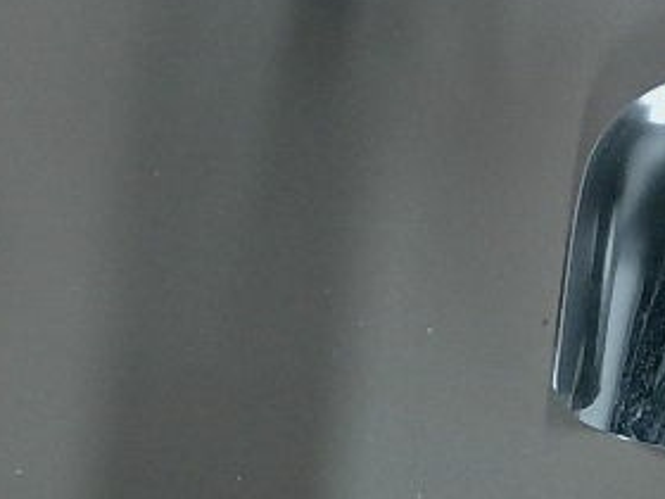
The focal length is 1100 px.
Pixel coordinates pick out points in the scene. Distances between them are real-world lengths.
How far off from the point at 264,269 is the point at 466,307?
0.081 metres

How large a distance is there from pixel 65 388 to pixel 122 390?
0.022 metres

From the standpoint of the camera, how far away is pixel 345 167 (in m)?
0.443

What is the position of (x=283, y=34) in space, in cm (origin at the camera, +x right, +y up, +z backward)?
(-2.0, 8.7, -44.6)

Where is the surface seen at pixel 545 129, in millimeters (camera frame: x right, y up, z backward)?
(85, 48, -433)

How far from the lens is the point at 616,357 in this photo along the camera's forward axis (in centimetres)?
41.3

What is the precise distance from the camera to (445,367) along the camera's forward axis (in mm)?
438

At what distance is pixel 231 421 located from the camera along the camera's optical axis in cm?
44.8

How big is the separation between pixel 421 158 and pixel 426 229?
0.029m

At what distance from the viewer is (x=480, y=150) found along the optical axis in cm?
43.6

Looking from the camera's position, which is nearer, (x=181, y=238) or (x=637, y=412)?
(x=637, y=412)

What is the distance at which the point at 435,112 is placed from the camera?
1.439 feet

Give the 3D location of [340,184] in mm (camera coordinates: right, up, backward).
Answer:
(3, 26, -443)

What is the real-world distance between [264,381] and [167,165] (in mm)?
94

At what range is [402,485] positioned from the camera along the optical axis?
17.32 inches

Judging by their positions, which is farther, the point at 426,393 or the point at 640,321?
the point at 426,393

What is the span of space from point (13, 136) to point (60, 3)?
0.056 metres

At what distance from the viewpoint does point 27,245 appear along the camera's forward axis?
1.503 ft

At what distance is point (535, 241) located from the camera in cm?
43.4
